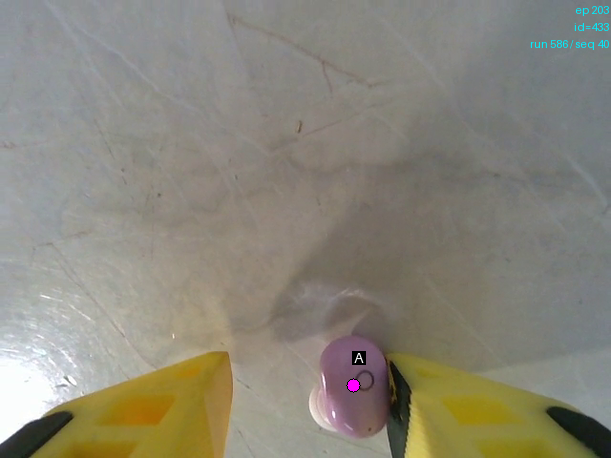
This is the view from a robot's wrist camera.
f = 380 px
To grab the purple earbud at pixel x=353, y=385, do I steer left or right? right
